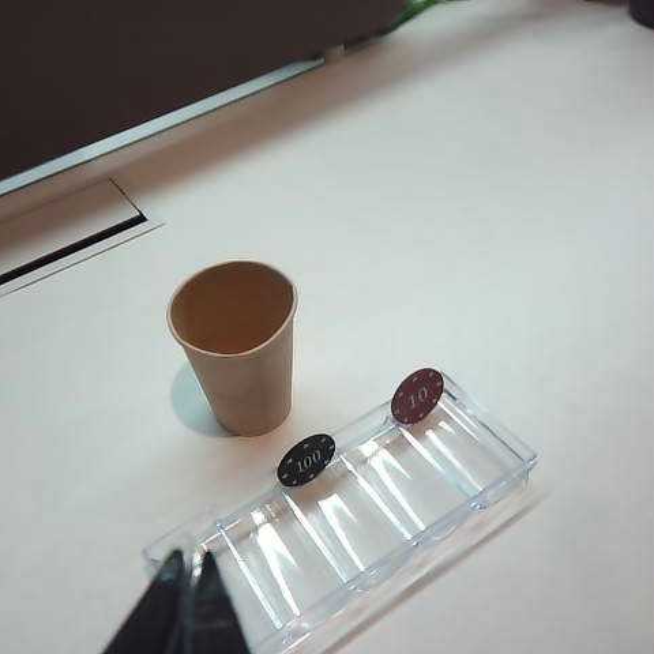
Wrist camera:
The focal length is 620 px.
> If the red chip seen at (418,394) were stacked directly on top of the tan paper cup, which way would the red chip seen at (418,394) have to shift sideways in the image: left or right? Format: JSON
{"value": "left"}
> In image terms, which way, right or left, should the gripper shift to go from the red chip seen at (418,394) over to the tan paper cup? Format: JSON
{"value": "left"}
